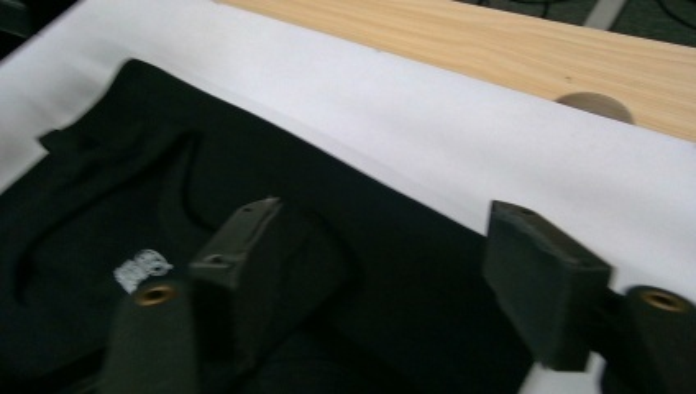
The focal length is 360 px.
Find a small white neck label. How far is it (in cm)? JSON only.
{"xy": [148, 265], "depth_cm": 22.2}
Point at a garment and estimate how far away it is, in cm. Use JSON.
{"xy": [164, 158], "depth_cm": 26.5}
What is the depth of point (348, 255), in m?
0.19
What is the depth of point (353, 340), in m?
0.17
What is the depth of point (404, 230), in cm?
19.0
